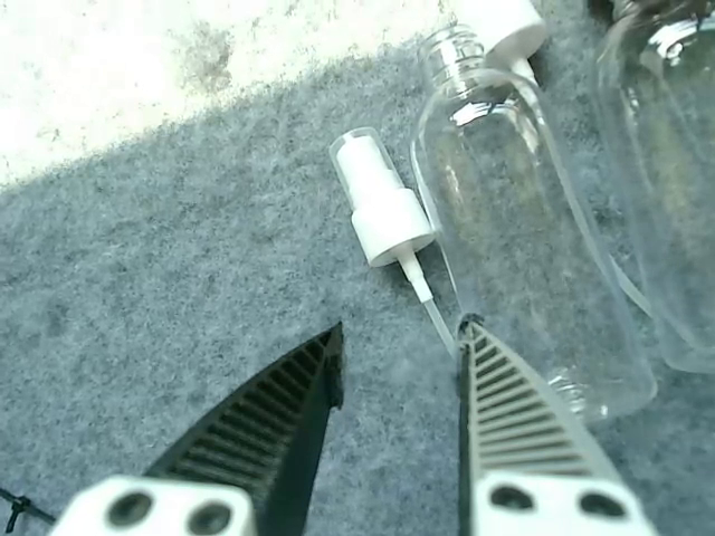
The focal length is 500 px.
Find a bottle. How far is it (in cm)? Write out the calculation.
Position in the image: (522, 251)
Edge pixels: (431, 36), (591, 420)
Size in the image = sqrt((591 - 431)**2 + (420 - 36)**2) = 416 px
Real size ~ 13.1 cm
Distance = focal length * real size / size in the image = 500 * 13.1 / 416 = 15.7 cm
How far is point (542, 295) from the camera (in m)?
0.158
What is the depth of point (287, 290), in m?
0.177
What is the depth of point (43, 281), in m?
0.202
